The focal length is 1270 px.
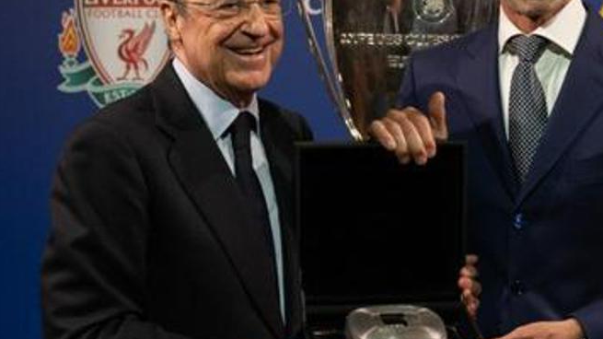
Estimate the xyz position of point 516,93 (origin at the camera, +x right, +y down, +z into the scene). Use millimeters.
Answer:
(297, -105, 1738)

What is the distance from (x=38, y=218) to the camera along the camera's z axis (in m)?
3.04

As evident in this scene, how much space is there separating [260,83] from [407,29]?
0.50 m

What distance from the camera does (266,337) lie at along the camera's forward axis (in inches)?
68.5

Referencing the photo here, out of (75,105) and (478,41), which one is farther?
(75,105)

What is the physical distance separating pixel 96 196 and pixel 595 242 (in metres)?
0.66

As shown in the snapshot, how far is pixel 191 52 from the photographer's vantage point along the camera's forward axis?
1.81 meters

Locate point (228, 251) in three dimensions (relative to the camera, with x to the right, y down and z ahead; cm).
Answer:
(-10, 11, 171)

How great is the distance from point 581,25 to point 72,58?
4.93 ft

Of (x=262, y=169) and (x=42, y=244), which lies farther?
(x=42, y=244)

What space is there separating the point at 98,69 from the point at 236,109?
116 centimetres

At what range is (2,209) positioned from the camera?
303cm

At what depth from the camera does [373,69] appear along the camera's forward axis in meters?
2.26

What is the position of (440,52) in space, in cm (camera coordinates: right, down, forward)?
(20, -17, 185)

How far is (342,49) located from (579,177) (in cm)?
73

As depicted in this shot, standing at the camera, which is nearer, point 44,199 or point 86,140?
point 86,140

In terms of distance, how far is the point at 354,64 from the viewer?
228 centimetres

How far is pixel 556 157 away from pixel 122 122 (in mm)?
580

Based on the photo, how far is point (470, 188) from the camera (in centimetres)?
174

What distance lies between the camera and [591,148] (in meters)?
1.67

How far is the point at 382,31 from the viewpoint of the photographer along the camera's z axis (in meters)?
2.24
